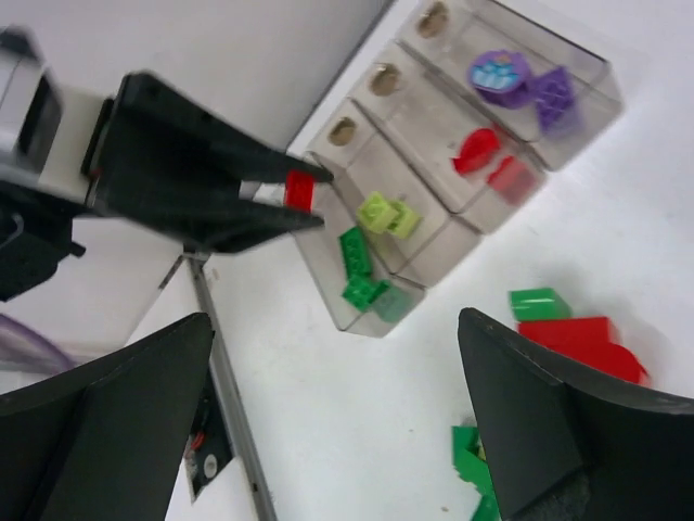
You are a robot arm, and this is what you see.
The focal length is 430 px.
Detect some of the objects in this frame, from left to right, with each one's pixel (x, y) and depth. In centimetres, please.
red plastic toy: [299, 187]; 27.4 cm
clear plastic bin: [321, 250]; 53.9 cm
green block: [354, 248]; 50.4 cm
green block: [360, 291]; 45.6 cm
green block: [375, 213]; 44.3 cm
green block: [394, 303]; 41.6 cm
green block: [407, 219]; 44.7 cm
clear plastic bin: [420, 114]; 50.2 cm
clear plastic bin: [440, 240]; 38.0 cm
green block: [464, 439]; 35.4 cm
clear plastic bin: [467, 32]; 48.3 cm
red plastic toy: [482, 145]; 41.2 cm
purple block: [503, 78]; 39.5 cm
red plastic toy: [513, 180]; 36.3 cm
green block: [543, 303]; 31.1 cm
purple block: [556, 111]; 36.3 cm
red plastic toy: [592, 342]; 28.9 cm

